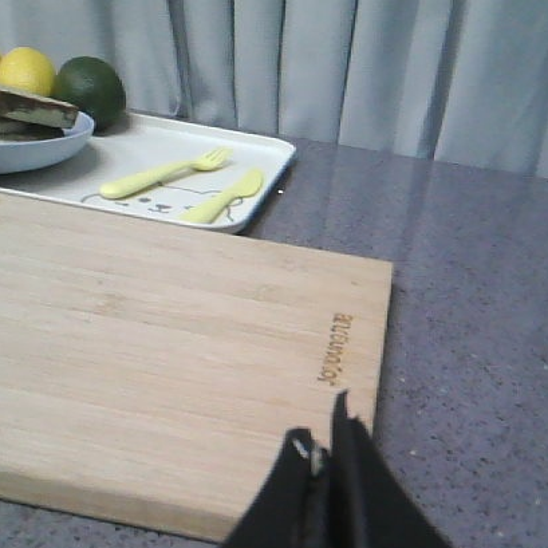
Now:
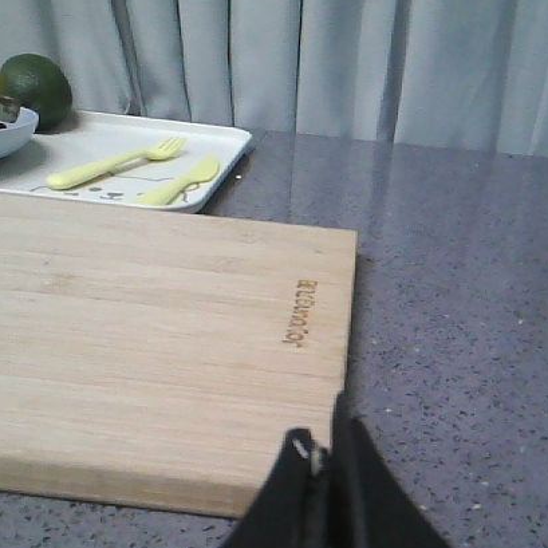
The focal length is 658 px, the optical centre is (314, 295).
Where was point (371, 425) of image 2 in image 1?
[395, 466]
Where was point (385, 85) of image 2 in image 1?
[429, 103]
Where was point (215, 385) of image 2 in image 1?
[251, 420]
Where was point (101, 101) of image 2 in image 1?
[152, 101]
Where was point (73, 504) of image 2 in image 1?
[117, 527]
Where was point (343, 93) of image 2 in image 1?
[387, 108]
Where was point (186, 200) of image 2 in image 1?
[230, 216]
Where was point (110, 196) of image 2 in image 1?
[158, 208]
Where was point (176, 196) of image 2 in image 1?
[220, 211]
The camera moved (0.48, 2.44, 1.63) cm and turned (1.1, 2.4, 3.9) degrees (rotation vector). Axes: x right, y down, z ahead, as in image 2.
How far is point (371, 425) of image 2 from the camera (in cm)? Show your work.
Match in image 1: (395, 466)
Lens distortion: small
With the camera's turn undone = (395, 466) rotated by (-1.1, -2.4, -3.9) degrees = (379, 474)
Disparity in y = 474 − 425 = 49 px
Pixels from centre = 474 − 295 = 179 px
Depth = (focal length × move down − pixels from centre × move ahead) / disparity = (658 × 2.44 − 179 × 1.63) / 49 = (1605.52 − 291.77) / 49 = 1313.75 / 49 = 26.8 cm
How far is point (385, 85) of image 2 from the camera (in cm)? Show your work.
Match in image 1: (429, 103)
Lens distortion: small
With the camera's turn undone = (429, 103) rotated by (-1.1, -2.4, -3.9) degrees = (388, 111)
Disparity in y = 111 − 85 = 26 px
Pixels from centre = 111 − 295 = -184 px
Depth = (focal length × move down − pixels from centre × move ahead) / disparity = (658 × 2.44 − (-184) × 1.63) / 26 = (1605.52 − (-299.92)) / 26 = 1905.44 / 26 = 73.3 cm
